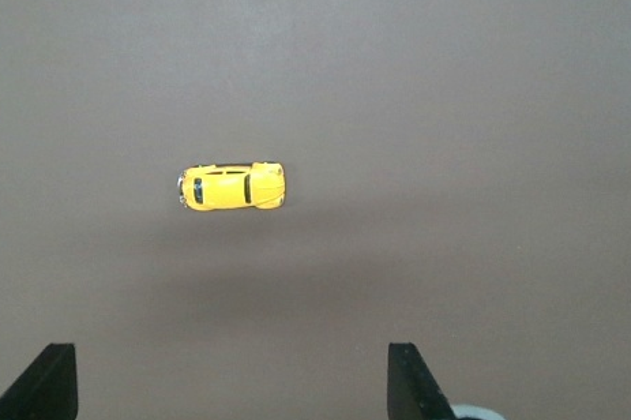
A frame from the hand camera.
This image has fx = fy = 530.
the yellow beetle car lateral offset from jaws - Left by 5 cm
